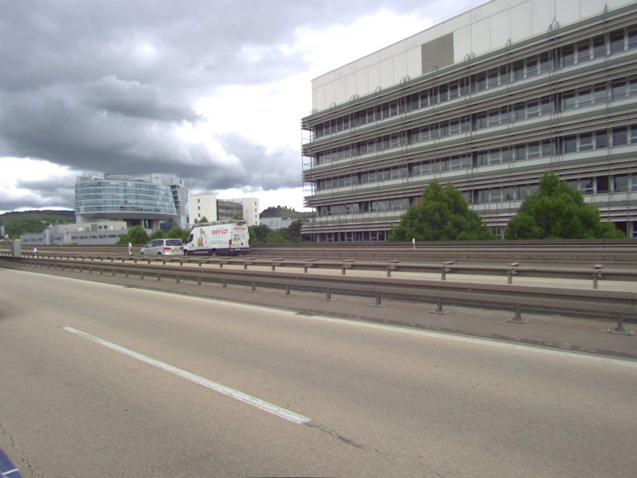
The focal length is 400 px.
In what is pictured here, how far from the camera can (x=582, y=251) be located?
1831cm

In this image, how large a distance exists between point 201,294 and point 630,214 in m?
41.9

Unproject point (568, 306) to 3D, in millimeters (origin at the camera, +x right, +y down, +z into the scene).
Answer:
(3833, 1004, 6377)

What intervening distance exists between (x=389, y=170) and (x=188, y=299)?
48.8 m

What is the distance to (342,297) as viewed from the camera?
931cm

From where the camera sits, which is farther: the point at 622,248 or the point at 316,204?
the point at 316,204

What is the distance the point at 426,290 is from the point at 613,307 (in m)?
2.65

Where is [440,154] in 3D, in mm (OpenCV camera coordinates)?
(14769, -10031, 49366)

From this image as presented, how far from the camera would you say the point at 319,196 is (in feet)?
209

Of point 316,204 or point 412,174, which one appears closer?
point 412,174

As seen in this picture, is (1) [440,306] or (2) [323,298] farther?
(2) [323,298]

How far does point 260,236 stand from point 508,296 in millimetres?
23620

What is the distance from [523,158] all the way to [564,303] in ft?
142

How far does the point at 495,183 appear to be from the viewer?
1772 inches

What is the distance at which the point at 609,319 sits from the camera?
21.0 feet

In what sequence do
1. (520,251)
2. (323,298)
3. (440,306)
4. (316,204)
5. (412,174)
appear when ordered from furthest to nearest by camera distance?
(316,204)
(412,174)
(520,251)
(323,298)
(440,306)

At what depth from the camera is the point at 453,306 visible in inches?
308

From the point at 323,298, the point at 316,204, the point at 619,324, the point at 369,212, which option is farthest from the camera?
the point at 316,204

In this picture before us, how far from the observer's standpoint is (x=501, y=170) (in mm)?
44586

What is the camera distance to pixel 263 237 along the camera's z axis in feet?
95.8

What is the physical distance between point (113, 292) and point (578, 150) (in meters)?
44.1

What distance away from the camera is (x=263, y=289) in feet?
36.8

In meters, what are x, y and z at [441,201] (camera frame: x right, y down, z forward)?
(9.27, -2.76, 30.77)
